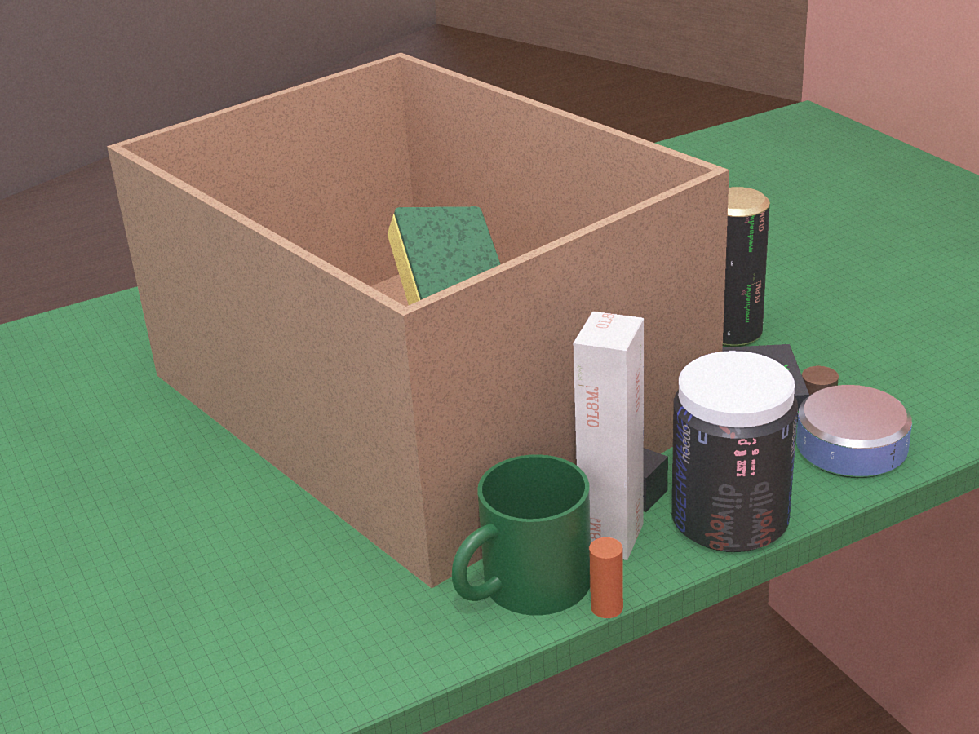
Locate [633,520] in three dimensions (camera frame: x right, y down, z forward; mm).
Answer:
(102, 109, 968)

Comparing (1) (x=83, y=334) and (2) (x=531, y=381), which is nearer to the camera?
(2) (x=531, y=381)

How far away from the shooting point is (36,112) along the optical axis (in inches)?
144.92

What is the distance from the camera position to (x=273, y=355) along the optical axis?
101.1 cm

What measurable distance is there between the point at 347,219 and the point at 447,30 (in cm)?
356.7

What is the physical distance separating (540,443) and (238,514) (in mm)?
245

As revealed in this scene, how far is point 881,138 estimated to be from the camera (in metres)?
1.585

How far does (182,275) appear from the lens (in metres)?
1.088

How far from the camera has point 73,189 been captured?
371.0cm

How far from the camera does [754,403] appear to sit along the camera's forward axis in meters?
0.909

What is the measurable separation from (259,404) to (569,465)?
27.2 centimetres

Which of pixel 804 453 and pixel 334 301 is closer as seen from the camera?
pixel 334 301

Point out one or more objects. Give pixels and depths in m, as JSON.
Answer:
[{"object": "cylinder", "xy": [606, 577], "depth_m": 0.900}, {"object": "mug", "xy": [530, 548], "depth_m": 0.894}]

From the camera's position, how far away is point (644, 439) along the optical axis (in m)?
1.055

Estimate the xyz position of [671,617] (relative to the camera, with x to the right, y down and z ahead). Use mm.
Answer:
(126, 175, 948)

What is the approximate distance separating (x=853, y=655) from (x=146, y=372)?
1198 millimetres

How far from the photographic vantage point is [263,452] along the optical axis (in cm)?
109.7
